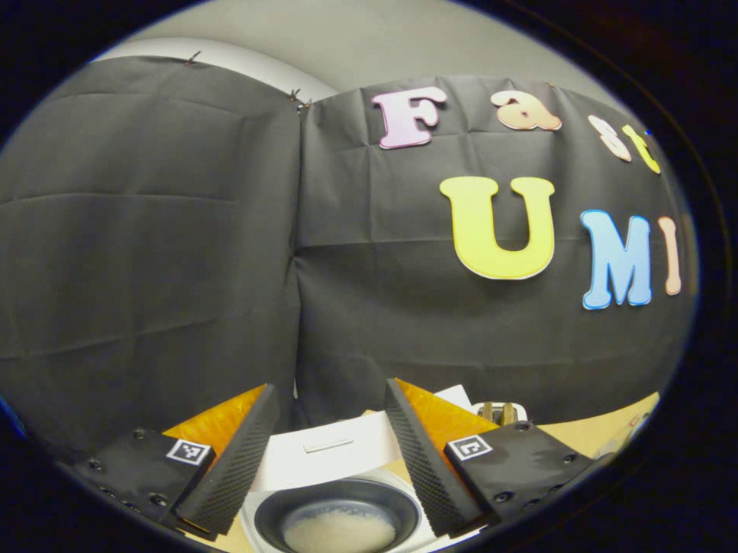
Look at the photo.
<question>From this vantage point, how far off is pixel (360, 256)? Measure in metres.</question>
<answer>About 0.79 m.</answer>
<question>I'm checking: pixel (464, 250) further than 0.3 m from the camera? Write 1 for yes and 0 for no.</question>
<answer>1</answer>
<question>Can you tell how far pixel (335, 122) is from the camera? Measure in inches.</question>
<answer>The camera is 35 in from pixel (335, 122).</answer>
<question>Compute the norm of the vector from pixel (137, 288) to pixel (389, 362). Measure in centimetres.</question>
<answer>~77 cm</answer>
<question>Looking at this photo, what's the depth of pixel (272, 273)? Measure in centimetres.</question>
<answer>I'd estimate 80 cm.</answer>
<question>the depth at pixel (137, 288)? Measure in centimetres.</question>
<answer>About 40 cm from the camera.</answer>
